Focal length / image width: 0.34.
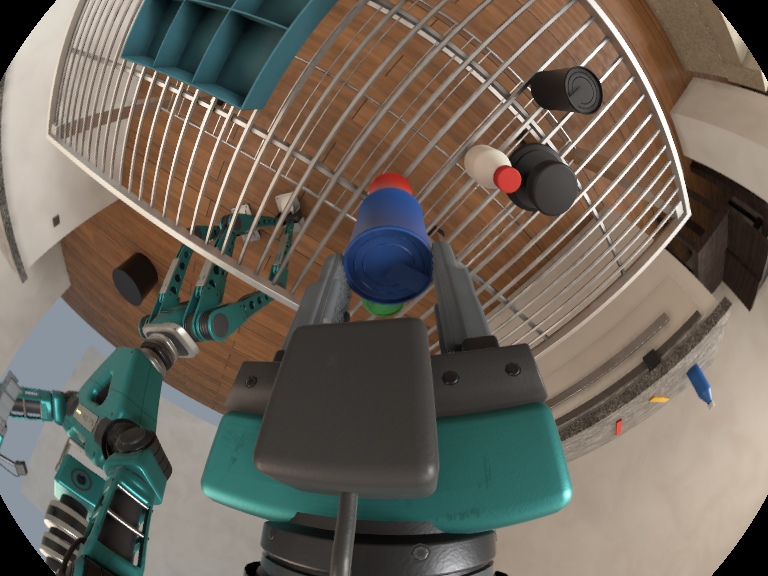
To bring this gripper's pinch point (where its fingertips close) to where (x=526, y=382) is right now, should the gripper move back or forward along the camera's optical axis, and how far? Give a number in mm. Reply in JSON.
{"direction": "back", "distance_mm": 98}

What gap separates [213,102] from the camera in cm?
23.3

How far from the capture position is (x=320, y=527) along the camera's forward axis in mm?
36

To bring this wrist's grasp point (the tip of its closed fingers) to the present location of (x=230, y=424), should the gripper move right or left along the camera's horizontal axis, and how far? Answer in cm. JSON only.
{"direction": "left", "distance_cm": 4.8}

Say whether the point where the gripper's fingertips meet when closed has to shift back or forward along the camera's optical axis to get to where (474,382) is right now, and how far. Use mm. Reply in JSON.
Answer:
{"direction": "back", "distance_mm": 94}

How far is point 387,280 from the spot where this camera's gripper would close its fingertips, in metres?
0.008

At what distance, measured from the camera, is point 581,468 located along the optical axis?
1347 millimetres

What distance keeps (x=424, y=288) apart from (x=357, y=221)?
0.205 ft

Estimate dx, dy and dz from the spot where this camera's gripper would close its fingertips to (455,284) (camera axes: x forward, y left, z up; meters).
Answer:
(-0.046, -0.028, -0.011)

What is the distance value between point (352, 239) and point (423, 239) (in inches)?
1.58

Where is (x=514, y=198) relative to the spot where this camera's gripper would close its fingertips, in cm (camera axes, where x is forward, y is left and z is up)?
(14.4, -16.7, 10.5)

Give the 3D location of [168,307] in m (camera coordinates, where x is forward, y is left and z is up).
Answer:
(0.642, 0.689, -0.062)

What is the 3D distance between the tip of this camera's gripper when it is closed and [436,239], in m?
1.043

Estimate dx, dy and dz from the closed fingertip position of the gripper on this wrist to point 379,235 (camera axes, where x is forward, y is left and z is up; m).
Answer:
(-0.017, 0.006, 0.016)

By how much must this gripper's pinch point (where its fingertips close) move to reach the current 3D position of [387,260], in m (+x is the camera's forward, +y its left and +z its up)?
(-0.007, 0.001, 0.003)

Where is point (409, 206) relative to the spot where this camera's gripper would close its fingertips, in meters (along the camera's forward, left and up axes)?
(0.014, -0.014, 0.043)

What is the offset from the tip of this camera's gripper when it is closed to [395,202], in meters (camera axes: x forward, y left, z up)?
(0.011, -0.004, 0.044)

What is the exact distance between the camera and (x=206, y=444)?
3.082 m

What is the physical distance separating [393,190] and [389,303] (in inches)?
3.46

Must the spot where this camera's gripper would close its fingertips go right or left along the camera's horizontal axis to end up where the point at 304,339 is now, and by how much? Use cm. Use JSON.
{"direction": "left", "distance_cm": 2.1}
